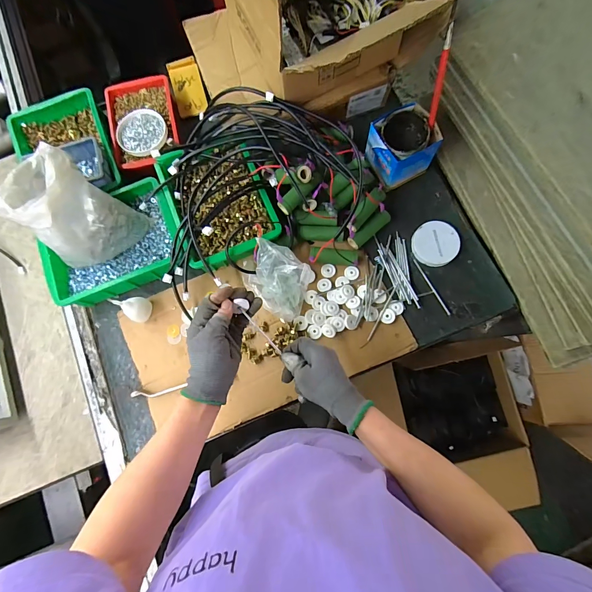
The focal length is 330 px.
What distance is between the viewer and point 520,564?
266mm

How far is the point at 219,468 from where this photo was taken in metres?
0.49

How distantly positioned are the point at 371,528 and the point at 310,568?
0.180 ft

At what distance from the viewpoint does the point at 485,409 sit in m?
1.07

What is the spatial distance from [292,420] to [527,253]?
0.65m

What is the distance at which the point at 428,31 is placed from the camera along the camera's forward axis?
0.58 meters

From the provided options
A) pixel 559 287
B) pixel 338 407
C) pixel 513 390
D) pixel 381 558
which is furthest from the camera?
pixel 513 390

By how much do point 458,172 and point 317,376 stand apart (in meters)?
0.53

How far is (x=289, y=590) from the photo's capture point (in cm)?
20.6

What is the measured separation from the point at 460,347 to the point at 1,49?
1427 millimetres

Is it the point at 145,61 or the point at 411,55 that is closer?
the point at 411,55

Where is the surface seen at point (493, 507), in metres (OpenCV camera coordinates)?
(0.206, 0.220, 0.339)

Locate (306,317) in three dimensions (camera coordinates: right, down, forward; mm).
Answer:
(20, 40, 605)

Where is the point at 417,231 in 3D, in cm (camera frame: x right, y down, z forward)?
(23.7, -12.5, 63.2)

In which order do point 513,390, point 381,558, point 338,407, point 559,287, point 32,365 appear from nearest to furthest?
point 381,558 < point 338,407 < point 559,287 < point 32,365 < point 513,390

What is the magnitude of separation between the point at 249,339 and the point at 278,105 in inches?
16.72

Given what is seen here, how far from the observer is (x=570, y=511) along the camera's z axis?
1.09m

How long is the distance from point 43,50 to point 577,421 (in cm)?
238.4

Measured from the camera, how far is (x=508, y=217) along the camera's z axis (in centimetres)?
61.3

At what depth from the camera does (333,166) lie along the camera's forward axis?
570mm

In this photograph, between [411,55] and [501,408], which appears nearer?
[411,55]

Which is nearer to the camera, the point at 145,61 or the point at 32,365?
the point at 32,365

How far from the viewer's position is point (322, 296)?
613 millimetres
